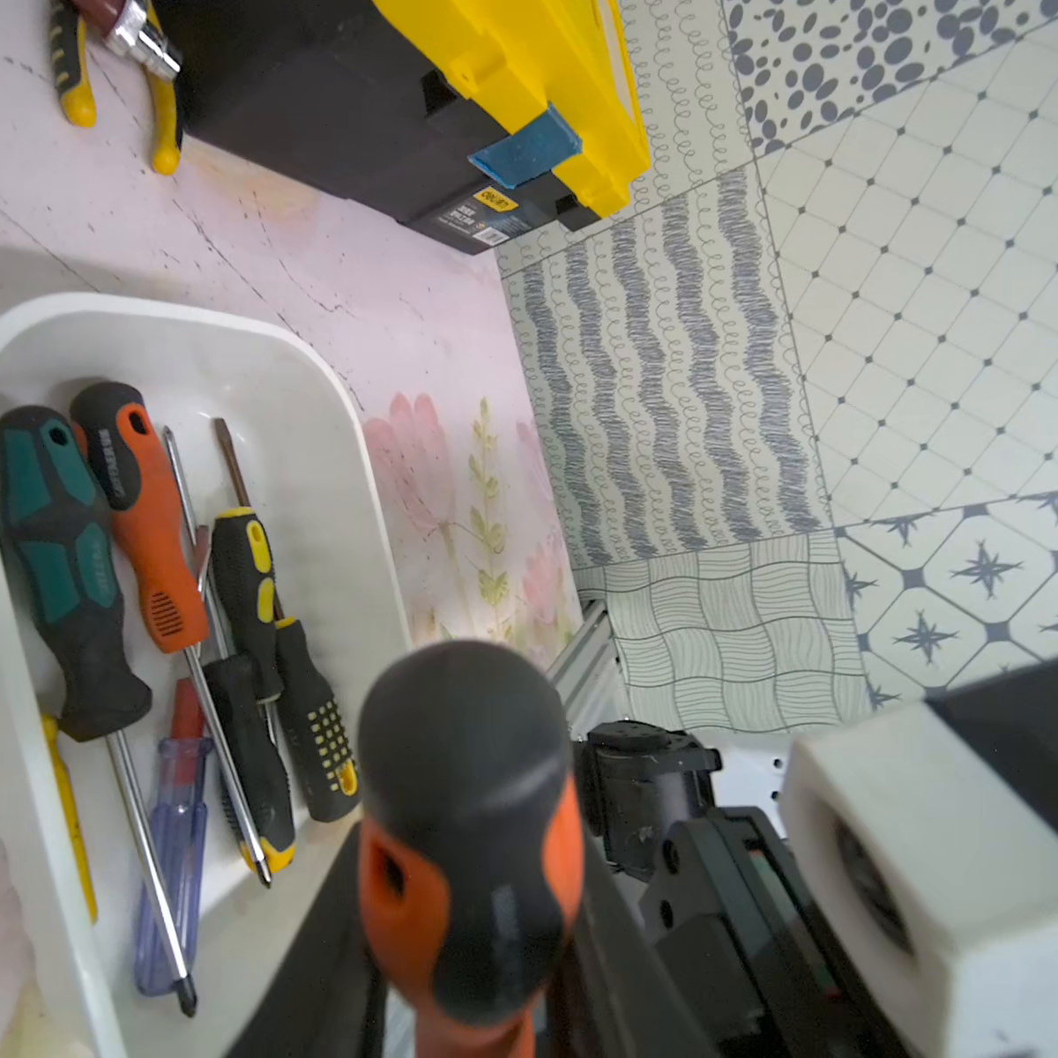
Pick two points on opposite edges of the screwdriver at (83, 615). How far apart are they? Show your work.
Real size ≈ 20.8 cm
Edges: (22, 407), (197, 1002)
Size in pixels = √((197 - 22)² + (1002 - 407)²) = 620 px
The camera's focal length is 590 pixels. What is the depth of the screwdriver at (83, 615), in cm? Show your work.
Depth = focal length × real size / size in pixels = 590 × 20.8 / 620 = 19.8 cm
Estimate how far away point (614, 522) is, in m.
0.740
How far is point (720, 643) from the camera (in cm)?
70.5
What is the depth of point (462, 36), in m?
0.270
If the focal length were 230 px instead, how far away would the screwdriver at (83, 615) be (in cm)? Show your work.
Depth = focal length × real size / size in pixels = 230 × 20.8 / 620 = 7.7 cm
